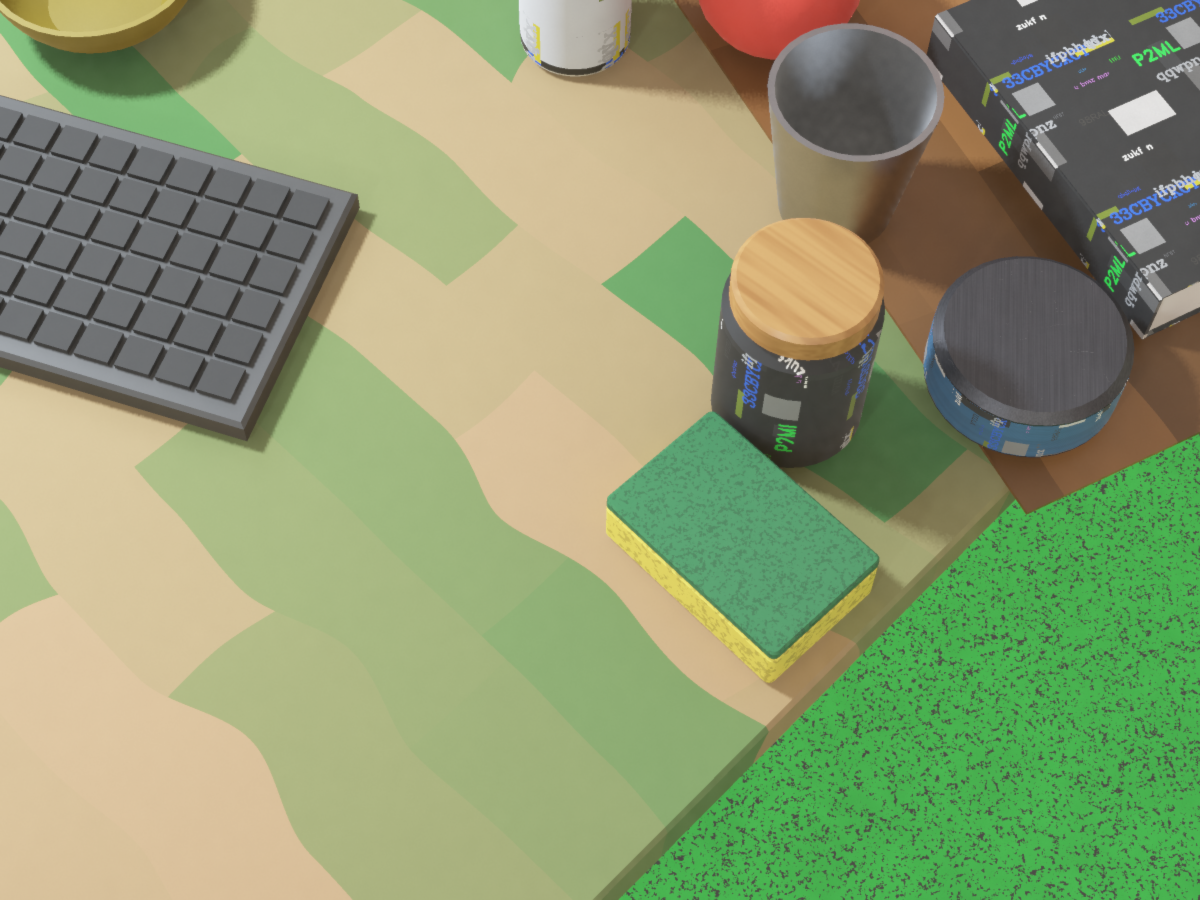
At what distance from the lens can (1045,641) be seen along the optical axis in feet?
5.837

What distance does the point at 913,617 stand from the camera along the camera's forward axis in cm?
178.9

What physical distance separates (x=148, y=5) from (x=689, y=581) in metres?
0.409

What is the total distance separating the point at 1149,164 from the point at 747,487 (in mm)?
246

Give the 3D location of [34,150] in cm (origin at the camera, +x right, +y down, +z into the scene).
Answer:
(-25.8, -13.7, 92.4)

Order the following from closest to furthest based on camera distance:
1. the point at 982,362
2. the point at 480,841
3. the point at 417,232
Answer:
the point at 480,841
the point at 982,362
the point at 417,232

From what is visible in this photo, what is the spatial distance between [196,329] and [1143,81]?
17.36 inches

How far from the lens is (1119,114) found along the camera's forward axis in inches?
35.99

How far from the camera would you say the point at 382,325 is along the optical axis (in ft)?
2.937

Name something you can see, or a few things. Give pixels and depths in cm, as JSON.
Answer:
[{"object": "cup", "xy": [854, 115], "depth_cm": 91.4}, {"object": "jar", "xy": [798, 339], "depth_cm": 77.5}]

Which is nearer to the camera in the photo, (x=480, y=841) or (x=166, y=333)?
(x=480, y=841)

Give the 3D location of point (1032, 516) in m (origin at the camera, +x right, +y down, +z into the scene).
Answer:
(0.394, 0.061, 1.840)

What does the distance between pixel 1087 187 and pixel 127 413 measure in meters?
0.431

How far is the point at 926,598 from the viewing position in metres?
1.799

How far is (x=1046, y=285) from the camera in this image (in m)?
0.864

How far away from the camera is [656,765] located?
79.5 centimetres

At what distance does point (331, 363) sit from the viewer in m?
0.885
